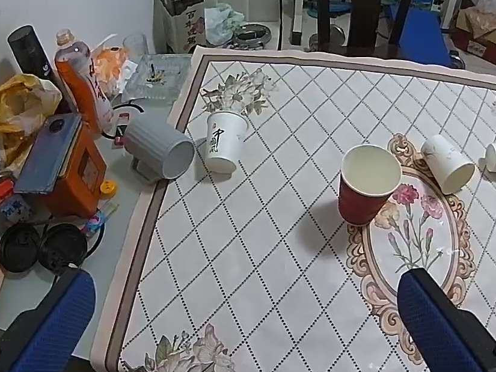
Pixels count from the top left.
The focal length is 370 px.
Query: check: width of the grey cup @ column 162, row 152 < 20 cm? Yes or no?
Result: Yes.
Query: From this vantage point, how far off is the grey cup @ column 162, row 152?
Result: The distance from the camera to the grey cup @ column 162, row 152 comes out to 57.3 cm.
